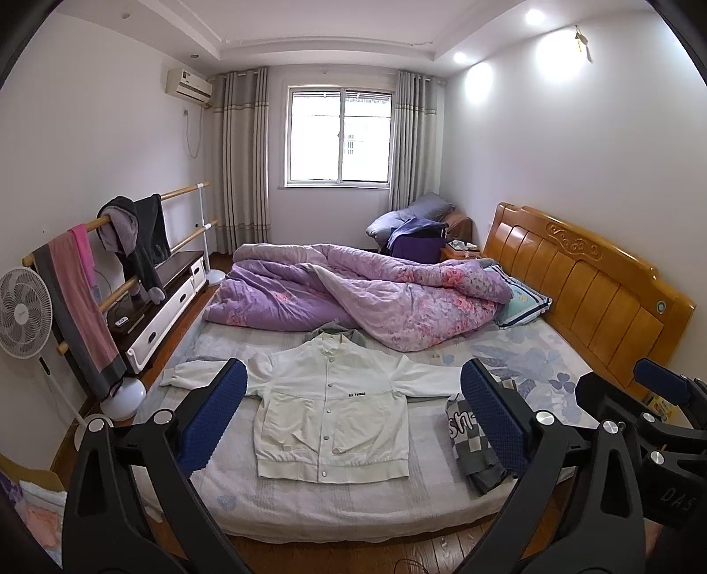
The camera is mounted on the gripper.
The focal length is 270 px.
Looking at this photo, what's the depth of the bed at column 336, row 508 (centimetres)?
56.1 cm
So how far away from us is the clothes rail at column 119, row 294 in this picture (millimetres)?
1253 mm
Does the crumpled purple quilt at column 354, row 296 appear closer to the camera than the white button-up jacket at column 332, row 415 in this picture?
no
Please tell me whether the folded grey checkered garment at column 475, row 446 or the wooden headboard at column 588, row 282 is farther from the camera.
the wooden headboard
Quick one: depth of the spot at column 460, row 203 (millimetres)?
3075 mm
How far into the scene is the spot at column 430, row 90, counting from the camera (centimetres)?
298.8 cm
